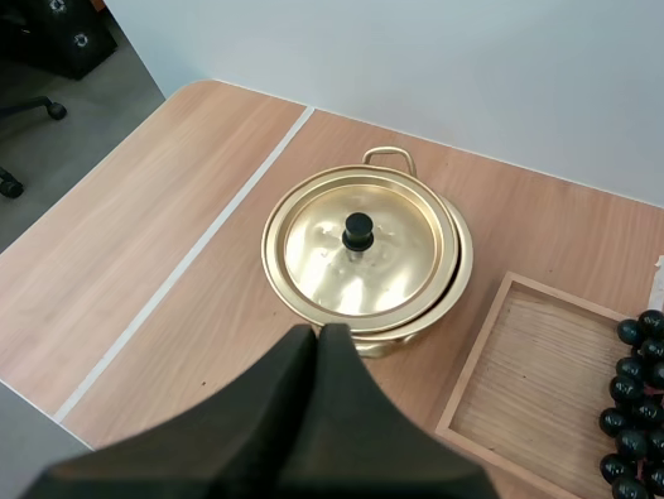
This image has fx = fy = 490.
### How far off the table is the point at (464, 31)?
about 16.1 cm

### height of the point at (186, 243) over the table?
about 0.0 cm

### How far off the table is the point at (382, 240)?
about 7.6 cm

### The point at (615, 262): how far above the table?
about 0.0 cm

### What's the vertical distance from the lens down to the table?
about 42.8 cm

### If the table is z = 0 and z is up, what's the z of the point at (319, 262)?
about 7.1 cm

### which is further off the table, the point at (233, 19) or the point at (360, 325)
the point at (233, 19)

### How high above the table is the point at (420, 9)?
about 17.6 cm

